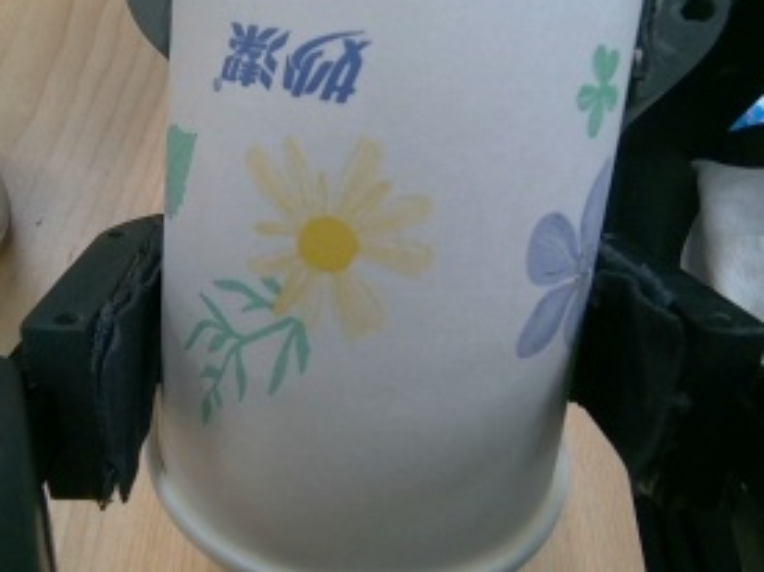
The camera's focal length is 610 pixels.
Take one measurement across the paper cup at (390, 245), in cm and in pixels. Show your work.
True size ≈ 5.2 cm
Endpoints: (167, 234), (592, 255)
Size in pixels = √((592 − 167)² + (255 − 234)²) = 426 px
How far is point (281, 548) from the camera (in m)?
0.079
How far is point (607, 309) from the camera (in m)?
0.081
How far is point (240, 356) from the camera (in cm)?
7.3
